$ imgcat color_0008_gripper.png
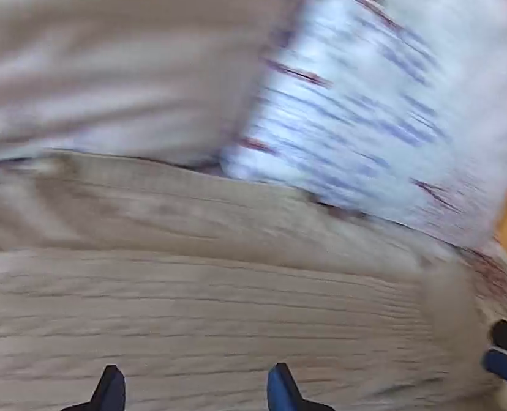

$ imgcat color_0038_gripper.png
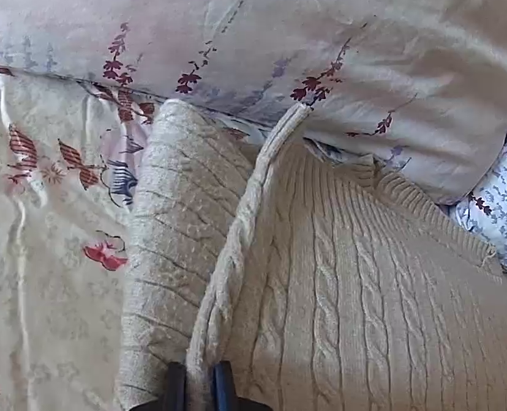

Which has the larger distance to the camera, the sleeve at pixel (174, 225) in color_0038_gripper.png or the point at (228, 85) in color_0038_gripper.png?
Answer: The point at (228, 85) in color_0038_gripper.png
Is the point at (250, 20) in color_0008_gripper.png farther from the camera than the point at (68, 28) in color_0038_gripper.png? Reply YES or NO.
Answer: YES
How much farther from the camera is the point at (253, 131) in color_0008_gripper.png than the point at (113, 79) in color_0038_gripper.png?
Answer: 10.0 centimetres
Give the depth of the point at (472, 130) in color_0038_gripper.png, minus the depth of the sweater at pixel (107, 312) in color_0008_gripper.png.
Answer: 7.3 centimetres
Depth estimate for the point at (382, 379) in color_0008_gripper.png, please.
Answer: 23.0 centimetres
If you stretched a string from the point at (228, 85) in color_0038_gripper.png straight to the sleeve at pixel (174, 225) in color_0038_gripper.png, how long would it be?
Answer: 9.4 centimetres
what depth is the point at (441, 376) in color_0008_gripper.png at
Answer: 25.6 centimetres
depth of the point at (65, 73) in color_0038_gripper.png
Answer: 18.0 centimetres
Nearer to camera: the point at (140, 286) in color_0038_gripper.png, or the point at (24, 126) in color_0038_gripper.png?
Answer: The point at (140, 286) in color_0038_gripper.png
